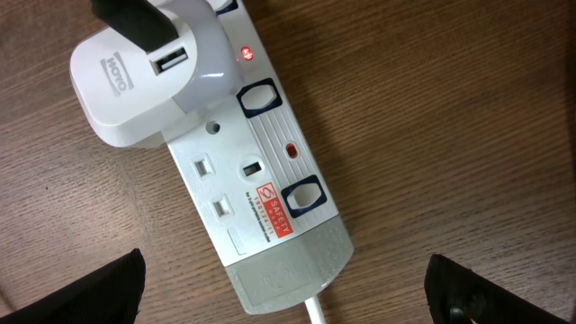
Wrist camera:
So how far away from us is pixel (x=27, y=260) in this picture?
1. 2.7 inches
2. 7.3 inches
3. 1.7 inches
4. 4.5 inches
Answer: 2
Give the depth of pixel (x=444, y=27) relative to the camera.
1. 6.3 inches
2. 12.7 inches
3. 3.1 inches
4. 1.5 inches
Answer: 1
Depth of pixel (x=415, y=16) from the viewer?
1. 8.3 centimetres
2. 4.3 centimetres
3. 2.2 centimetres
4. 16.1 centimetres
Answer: 4
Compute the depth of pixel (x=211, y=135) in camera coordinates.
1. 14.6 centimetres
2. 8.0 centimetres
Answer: 1
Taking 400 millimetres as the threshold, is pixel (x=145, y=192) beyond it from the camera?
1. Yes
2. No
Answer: 2
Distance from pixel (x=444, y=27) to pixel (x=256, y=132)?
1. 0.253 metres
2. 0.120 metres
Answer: 2
